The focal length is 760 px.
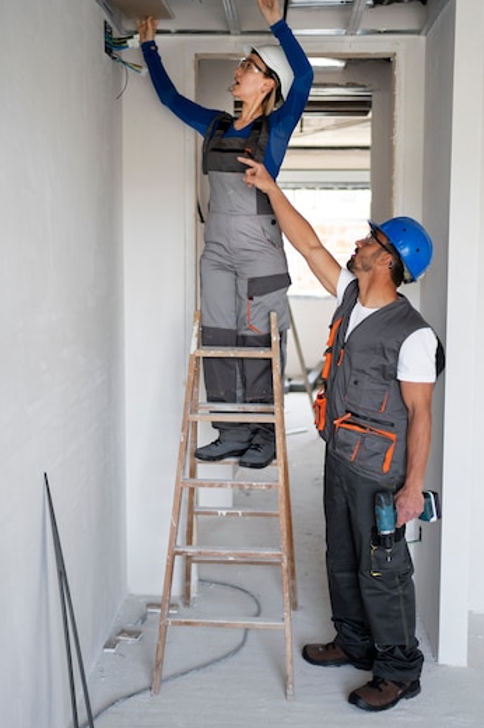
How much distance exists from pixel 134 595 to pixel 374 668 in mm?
1239

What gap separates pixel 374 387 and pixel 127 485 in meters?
1.38

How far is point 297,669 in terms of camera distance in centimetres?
288

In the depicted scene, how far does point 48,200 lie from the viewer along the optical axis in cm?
221

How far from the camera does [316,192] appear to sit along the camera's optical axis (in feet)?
33.7

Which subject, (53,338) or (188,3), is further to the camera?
(188,3)

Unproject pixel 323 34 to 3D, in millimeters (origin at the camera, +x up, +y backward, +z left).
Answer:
(1421, -3232, -353)

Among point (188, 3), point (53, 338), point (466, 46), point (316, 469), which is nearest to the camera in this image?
point (53, 338)

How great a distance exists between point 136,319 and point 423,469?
1482 mm

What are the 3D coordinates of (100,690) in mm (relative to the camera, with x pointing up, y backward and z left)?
(-1150, -2719, 500)

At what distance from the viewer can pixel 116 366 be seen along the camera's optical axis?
10.6ft

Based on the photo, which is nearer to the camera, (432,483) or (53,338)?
(53,338)

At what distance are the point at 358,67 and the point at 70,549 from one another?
10.6 feet

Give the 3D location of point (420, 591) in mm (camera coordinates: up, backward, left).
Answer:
(-990, -3316, -777)

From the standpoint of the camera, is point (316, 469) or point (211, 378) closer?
point (211, 378)

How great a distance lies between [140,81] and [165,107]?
0.50ft

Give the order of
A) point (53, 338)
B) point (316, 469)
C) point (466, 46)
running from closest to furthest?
point (53, 338) < point (466, 46) < point (316, 469)

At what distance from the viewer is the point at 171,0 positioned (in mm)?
3170

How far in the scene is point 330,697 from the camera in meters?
2.70

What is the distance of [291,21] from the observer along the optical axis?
3178 millimetres

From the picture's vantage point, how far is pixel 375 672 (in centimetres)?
268

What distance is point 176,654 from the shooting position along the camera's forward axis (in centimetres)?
299

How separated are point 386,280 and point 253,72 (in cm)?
94
